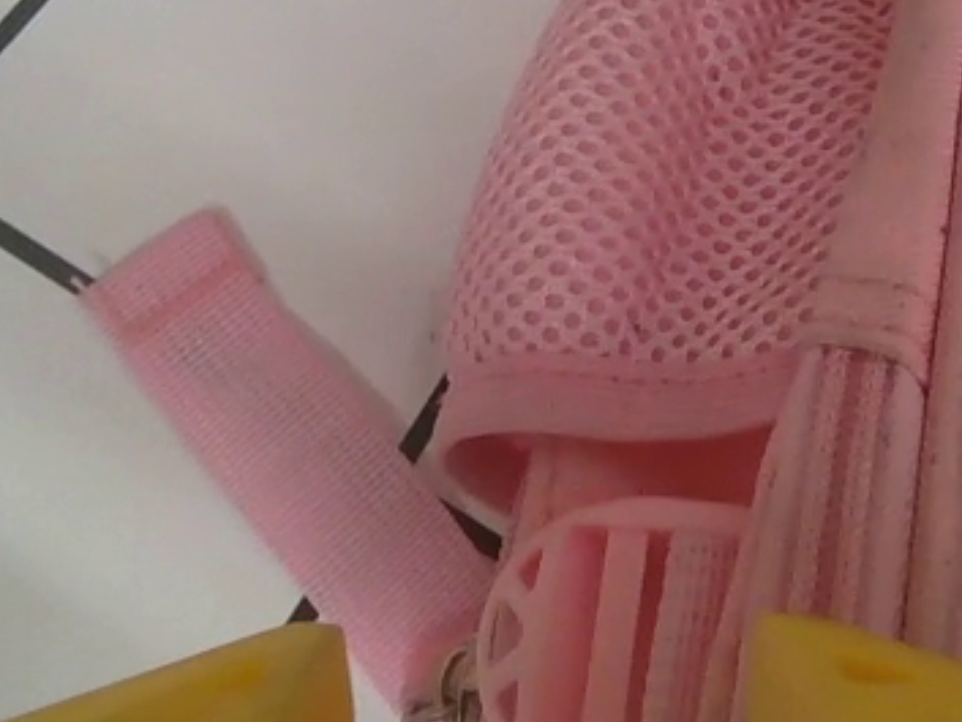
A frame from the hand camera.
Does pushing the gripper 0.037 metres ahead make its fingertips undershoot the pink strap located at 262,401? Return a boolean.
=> true
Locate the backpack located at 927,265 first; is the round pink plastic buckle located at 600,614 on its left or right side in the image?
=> left
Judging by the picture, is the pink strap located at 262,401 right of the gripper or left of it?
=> left
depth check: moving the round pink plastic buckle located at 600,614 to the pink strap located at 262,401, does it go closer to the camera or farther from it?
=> farther
